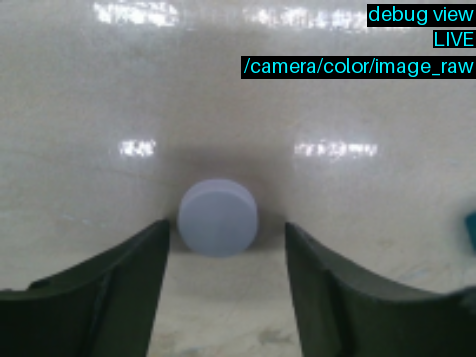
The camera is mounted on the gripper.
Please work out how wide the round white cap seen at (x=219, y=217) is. Approximately 38mm.
